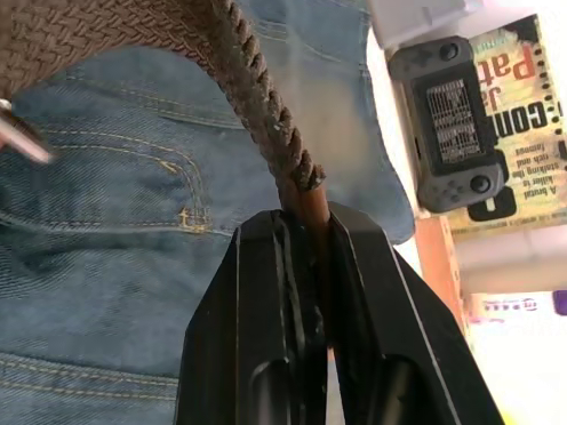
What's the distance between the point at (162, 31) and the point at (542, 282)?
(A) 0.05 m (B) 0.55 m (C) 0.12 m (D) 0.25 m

B

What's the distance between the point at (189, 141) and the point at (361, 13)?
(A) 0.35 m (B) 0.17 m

A

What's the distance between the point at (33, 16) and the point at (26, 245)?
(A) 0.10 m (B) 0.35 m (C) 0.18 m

A

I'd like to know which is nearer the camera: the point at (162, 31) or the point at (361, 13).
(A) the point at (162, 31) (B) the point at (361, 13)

A

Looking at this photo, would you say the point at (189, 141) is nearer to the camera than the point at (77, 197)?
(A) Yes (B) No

B

